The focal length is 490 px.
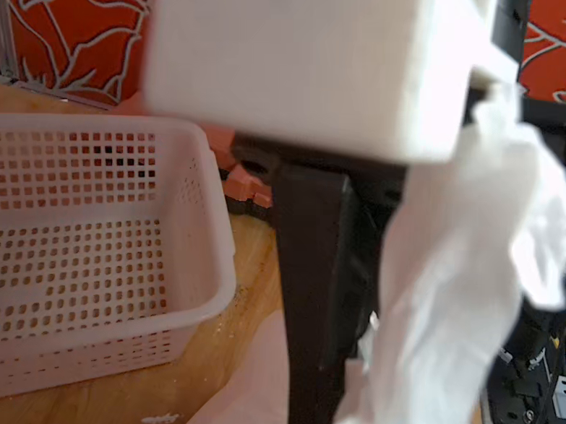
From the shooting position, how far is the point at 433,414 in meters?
0.063

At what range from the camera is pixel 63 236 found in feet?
1.911

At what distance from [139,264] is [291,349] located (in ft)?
1.575

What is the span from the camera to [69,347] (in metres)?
0.402

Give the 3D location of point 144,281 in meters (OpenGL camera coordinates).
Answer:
(-0.133, -0.063, -0.553)

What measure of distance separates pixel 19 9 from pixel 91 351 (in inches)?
22.79

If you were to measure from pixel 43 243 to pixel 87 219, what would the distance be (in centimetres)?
4.6

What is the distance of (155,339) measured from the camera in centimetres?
43.9

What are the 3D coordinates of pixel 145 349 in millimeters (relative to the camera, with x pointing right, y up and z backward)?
(-105, -104, -452)

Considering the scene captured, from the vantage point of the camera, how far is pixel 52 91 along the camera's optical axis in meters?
0.833

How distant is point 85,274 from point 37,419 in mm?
138

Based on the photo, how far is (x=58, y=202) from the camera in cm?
59.4

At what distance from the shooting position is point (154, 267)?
567mm

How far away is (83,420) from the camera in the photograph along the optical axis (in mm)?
454

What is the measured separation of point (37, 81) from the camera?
86.9cm

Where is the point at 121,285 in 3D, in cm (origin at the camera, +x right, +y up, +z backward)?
(-15.1, -6.5, -54.6)
